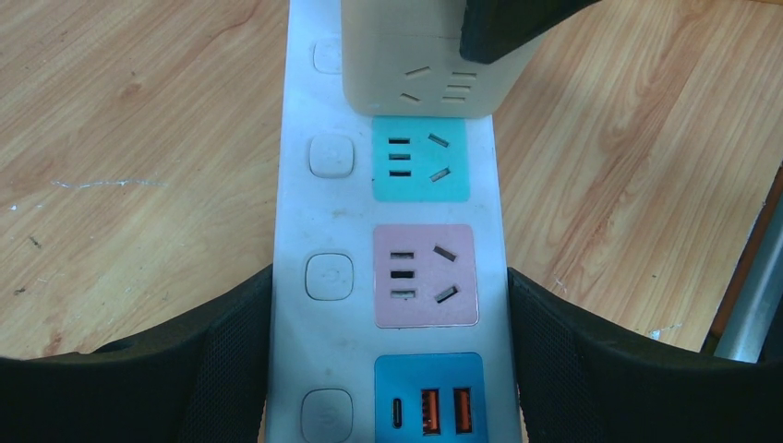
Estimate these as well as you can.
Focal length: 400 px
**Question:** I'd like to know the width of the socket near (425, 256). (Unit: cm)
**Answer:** About 3.3cm

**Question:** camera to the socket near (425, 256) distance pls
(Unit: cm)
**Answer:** About 13.2cm

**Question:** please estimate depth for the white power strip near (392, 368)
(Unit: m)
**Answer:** About 0.121m

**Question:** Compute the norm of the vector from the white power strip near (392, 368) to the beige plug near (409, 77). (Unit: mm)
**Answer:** About 88mm

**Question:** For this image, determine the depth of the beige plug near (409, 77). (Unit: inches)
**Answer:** About 4.7in

